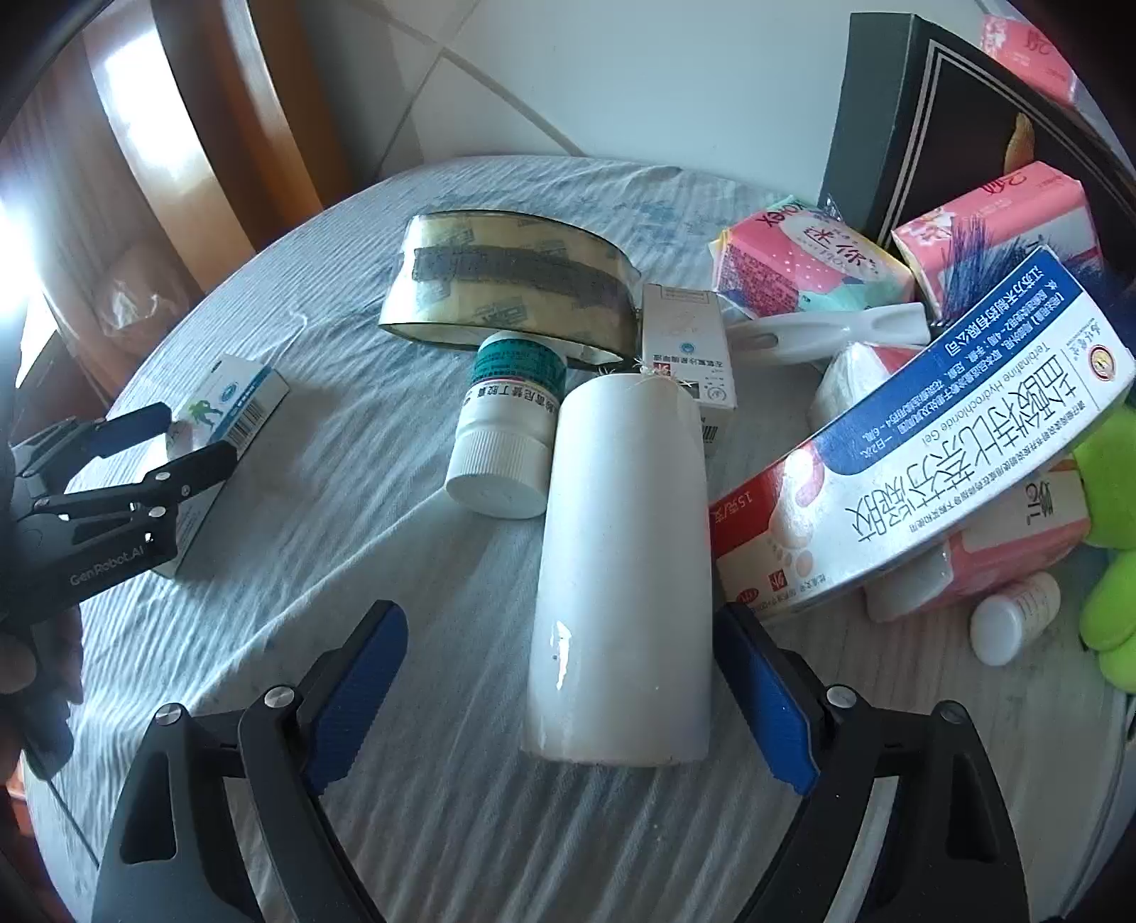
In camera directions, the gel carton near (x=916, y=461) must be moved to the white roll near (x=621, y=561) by 3 inches to the left, 1 inch down and 1 inch forward.
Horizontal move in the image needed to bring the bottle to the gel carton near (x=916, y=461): right.
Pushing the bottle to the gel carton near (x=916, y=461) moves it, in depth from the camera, closer
